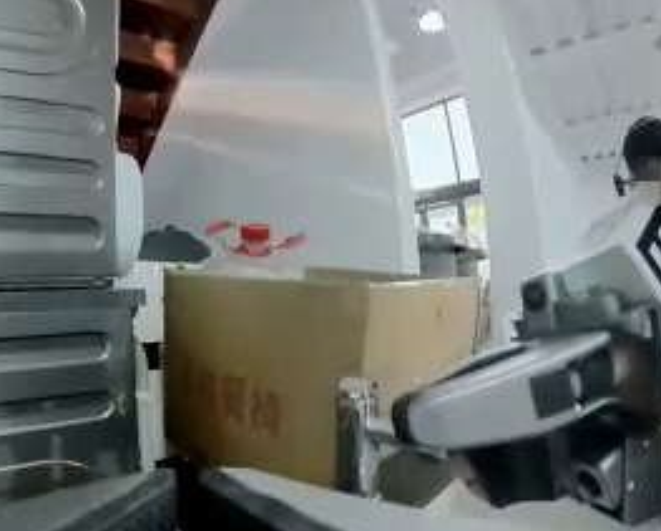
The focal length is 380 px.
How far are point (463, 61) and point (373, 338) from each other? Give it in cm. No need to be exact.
~183 cm

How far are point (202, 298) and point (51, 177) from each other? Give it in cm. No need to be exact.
~39 cm

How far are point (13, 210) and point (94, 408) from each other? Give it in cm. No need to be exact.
~33 cm

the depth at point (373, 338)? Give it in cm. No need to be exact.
The camera is 56 cm from point (373, 338).

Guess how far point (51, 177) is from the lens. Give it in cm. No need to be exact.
Depth: 45 cm.

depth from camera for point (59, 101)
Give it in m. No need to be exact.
Its depth is about 0.46 m.

